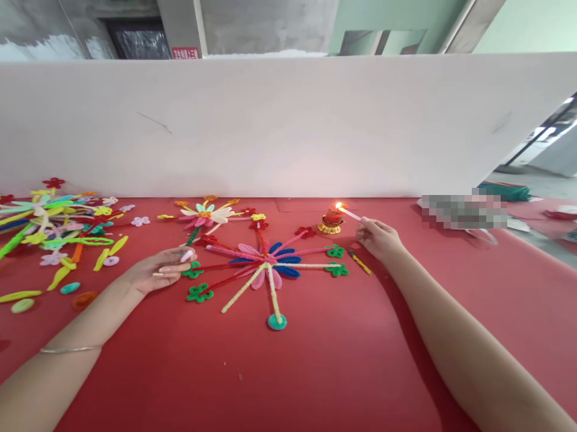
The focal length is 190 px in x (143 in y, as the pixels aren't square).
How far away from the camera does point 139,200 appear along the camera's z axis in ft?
1.794

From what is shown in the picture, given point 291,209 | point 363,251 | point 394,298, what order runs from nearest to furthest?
point 394,298 < point 363,251 < point 291,209

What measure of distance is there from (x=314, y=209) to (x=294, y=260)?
24.5 cm

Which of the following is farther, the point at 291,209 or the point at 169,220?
the point at 291,209

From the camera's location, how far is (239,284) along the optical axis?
1.074 feet

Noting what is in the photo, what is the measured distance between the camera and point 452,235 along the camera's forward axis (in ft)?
1.737

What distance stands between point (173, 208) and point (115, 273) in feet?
0.853

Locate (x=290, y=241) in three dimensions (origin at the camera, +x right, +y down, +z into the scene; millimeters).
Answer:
(2, 75, 442)

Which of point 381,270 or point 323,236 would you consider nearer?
point 381,270

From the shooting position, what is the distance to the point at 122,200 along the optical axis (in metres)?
0.545

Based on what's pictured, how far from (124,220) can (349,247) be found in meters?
0.567

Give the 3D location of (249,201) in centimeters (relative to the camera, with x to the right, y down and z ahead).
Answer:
(-12.0, -5.6, 57.4)

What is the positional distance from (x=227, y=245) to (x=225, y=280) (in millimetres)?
101

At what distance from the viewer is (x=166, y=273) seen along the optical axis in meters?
0.264

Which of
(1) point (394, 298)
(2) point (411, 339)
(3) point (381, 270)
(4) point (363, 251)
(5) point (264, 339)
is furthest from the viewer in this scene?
(4) point (363, 251)

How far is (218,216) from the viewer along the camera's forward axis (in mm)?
481

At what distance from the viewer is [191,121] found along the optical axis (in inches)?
19.69

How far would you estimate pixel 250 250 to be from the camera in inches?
15.55

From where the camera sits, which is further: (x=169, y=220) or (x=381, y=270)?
(x=169, y=220)

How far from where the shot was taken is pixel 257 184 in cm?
56.8

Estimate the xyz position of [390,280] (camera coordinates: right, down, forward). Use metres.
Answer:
(0.180, 0.156, 0.385)

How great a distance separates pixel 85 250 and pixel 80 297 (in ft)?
0.475

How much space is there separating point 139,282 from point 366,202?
0.626 metres
